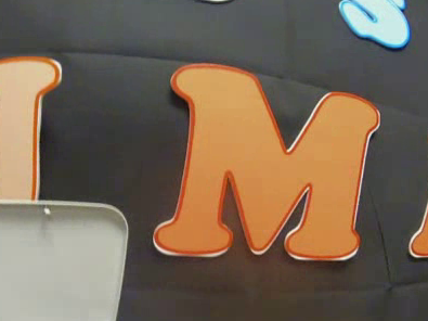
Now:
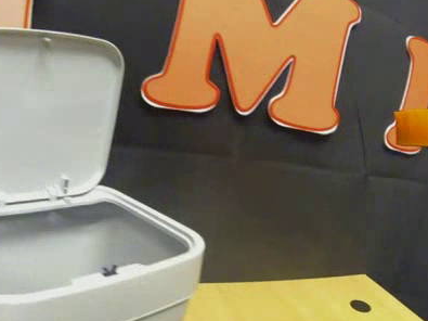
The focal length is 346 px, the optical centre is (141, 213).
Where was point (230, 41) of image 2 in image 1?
[242, 178]
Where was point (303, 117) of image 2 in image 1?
[322, 247]
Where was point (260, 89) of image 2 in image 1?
[275, 225]
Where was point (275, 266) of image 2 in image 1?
out of view
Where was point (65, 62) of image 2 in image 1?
[67, 229]
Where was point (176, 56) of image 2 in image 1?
[186, 201]
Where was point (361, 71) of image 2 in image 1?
[381, 181]
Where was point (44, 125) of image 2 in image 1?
[53, 286]
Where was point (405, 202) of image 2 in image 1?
out of view
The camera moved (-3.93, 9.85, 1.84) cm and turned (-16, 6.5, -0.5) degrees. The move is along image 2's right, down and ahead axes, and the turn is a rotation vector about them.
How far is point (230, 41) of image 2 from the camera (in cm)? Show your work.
Same point in image 1: (242, 178)
Lens distortion: too large to triangulate
Depth ≈ 45.9 cm
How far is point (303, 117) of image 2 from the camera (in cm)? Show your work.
Same point in image 1: (322, 247)
Lens distortion: too large to triangulate
Depth ≈ 53.0 cm
